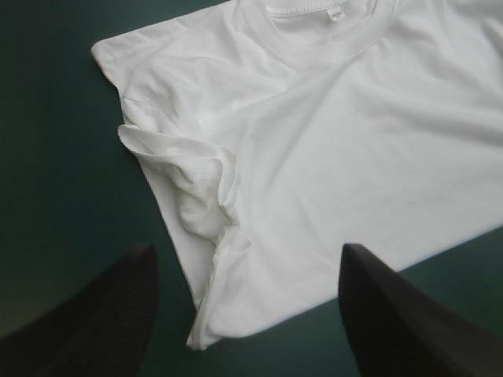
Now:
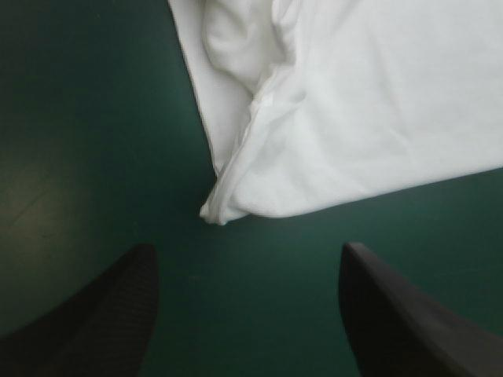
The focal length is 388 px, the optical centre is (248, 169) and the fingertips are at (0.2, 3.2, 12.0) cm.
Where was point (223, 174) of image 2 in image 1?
[199, 309]
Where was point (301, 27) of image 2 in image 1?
[242, 196]
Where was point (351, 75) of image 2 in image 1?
[283, 220]
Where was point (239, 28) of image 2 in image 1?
[201, 204]
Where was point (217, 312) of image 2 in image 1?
out of view
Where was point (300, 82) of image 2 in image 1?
[245, 234]
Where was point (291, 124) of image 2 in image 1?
[245, 264]
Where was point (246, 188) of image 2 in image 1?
[217, 318]
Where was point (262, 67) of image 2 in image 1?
[219, 227]
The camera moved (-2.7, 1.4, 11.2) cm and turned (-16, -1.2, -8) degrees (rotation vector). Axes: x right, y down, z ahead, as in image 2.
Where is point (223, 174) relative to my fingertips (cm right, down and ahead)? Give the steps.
Match in image 1: (199, 309)
Lens distortion: small
Without the rotation = (199, 309) rotated by (16, 1.2, 8) degrees = (199, 188)
Disparity in x = 199 − 223 = -24 px
Pixels from centre = 199 − 248 = -49 px
Depth = (focal length × move right − pixels from centre × move ahead) ÷ disparity = (388 × (-2.7) − (-49) × 11.2) ÷ (-24) = (-1047.6 − (-548.8)) ÷ (-24) = -498.8 ÷ (-24) = 20.8 cm
Right of the camera = (x − centre x) × depth ÷ focal length = (223 − 248) × 20.8 ÷ 388 = -1.3 cm
Down from the camera = (y − centre y) × depth ÷ focal length = (174 − 169) × 20.8 ÷ 388 = 0.3 cm
From the fingertips = (right, down, depth) − fingertips = (-1.3, 0.3, 20.8) − (0.2, 3.2, 12.0) = (-1.5, -2.9, 8.8) cm
Between the fingers? no
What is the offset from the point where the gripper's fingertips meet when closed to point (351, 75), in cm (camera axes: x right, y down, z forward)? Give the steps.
Match in image 1: (283, 220)
Lens distortion: small
Without the rotation = (283, 220) rotated by (16, 1.2, 8) degrees = (291, 116)
Disparity in x = 291 − 351 = -60 px
Pixels from centre = 291 − 248 = 43 px
Depth = (focal length × move right − pixels from centre × move ahead) ÷ disparity = (388 × (-2.7) − 43 × 11.2) ÷ (-60) = (-1047.6 − 481.6) ÷ (-60) = -1529.2 ÷ (-60) = 25.5 cm
Right of the camera = (x − centre x) × depth ÷ focal length = (351 − 248) × 25.5 ÷ 388 = 6.8 cm
Down from the camera = (y − centre y) × depth ÷ focal length = (75 − 169) × 25.5 ÷ 388 = -6.2 cm
From the fingertips = (right, down, depth) − fingertips = (6.8, -6.2, 25.5) − (0.2, 3.2, 12.0) = (6.6, -9.4, 13.5) cm
Between the fingers? no
